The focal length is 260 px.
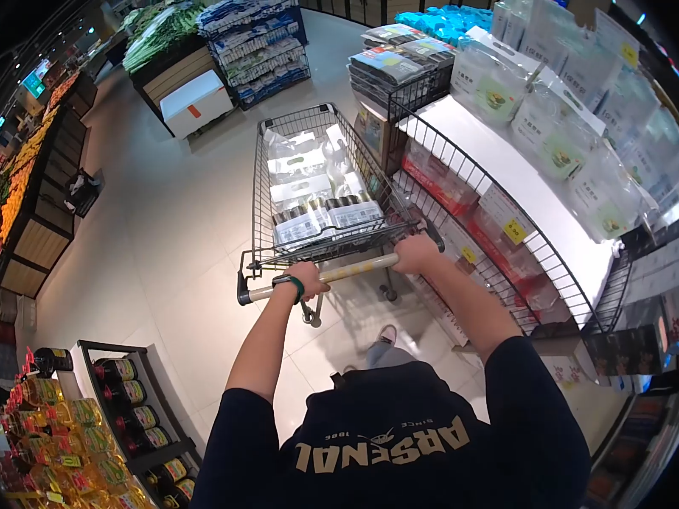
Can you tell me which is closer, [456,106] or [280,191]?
[456,106]

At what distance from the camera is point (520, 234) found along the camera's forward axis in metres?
0.501

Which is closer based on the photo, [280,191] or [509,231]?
[509,231]

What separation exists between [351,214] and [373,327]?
0.779m

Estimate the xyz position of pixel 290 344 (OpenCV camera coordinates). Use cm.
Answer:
(-28.2, 53.1, 145.7)

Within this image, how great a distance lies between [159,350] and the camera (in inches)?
54.69

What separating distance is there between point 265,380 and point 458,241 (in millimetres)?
675

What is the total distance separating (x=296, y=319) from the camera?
1489mm

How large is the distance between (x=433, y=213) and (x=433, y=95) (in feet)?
1.303

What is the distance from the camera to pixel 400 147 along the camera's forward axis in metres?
0.788

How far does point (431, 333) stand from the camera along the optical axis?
138.2cm

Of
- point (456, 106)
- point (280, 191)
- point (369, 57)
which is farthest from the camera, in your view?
point (280, 191)

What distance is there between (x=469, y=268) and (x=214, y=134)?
2216mm

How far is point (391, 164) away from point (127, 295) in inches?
83.49

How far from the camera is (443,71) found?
1.988 ft

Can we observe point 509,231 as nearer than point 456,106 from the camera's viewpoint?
Yes

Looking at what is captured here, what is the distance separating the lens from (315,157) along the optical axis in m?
1.010

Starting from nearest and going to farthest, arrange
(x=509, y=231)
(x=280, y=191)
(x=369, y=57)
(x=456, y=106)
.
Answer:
(x=509, y=231), (x=369, y=57), (x=456, y=106), (x=280, y=191)

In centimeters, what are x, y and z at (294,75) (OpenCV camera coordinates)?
(-39.6, -170.5, 203.1)

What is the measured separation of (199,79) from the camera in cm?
162.8

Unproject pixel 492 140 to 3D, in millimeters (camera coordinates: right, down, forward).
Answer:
(456, -333, 619)

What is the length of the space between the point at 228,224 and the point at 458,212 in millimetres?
1347

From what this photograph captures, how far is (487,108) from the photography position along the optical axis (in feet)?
1.947
